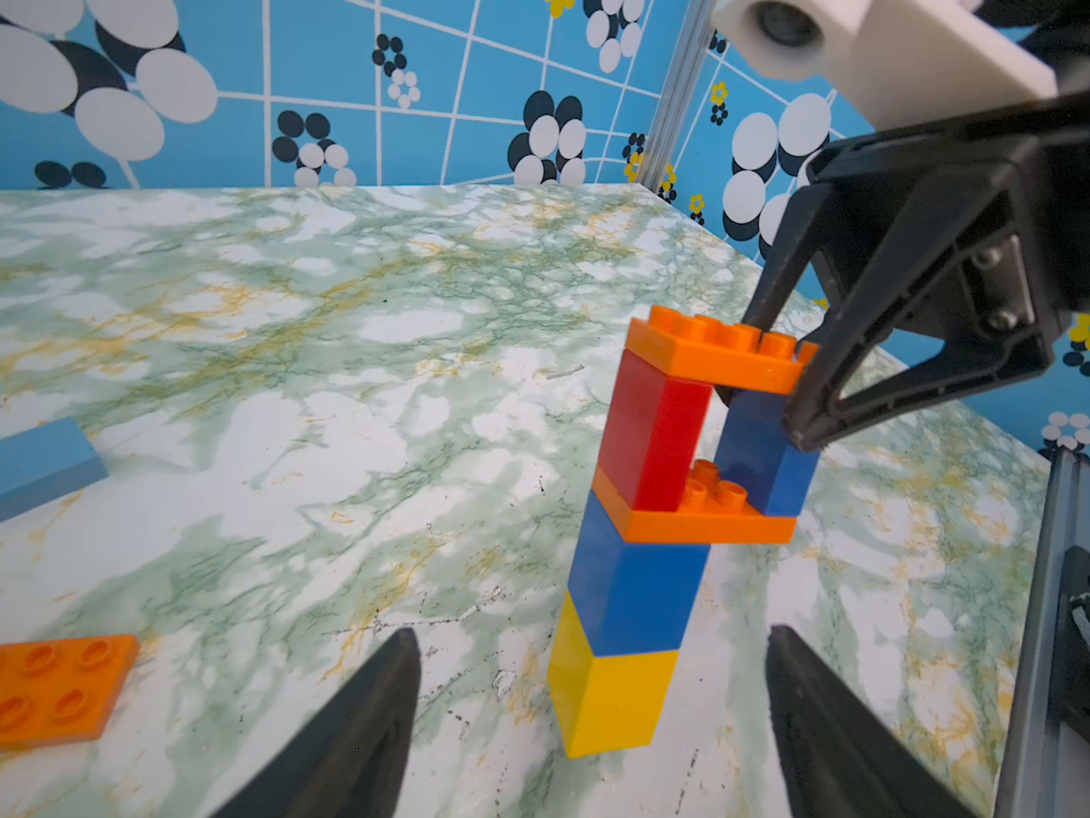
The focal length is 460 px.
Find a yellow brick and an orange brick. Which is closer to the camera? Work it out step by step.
Yellow brick: at (610, 694), depth ≈ 15.5 cm
Orange brick: at (702, 349), depth ≈ 12.8 cm
Compare the depths: 12.8 < 15.5
Answer: orange brick
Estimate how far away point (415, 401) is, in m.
0.331
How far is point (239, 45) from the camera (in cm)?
44.1
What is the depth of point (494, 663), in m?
0.226
